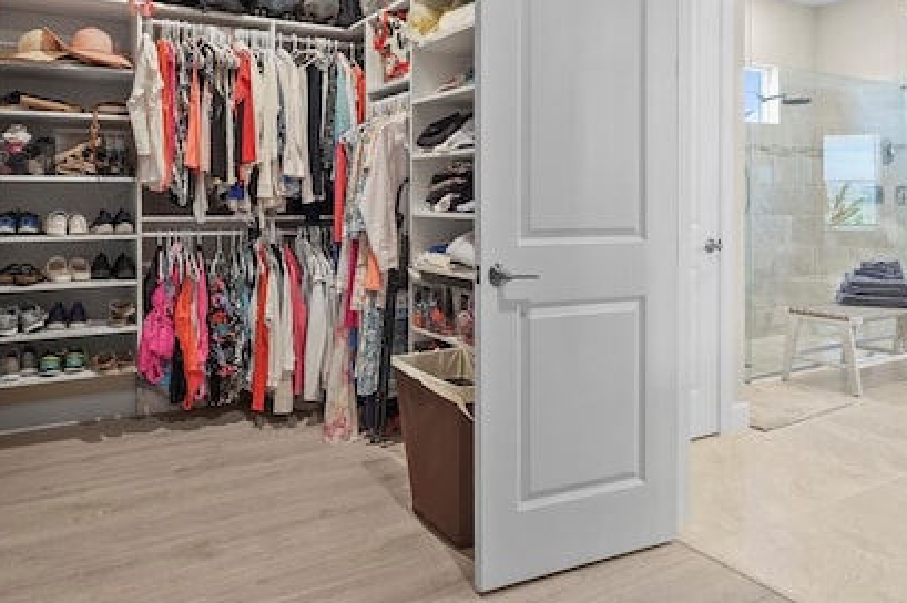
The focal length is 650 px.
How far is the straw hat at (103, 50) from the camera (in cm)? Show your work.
Endpoints: (68, 53), (131, 63)
Actual size: about 29.8 cm
Size in the image = sqrt((131 - 68)^2 + (63 - 53)^2) = 64 px
Distance from the camera = focal length * actual size / size in the image = 650 * 29.8 / 64 = 302.7 cm
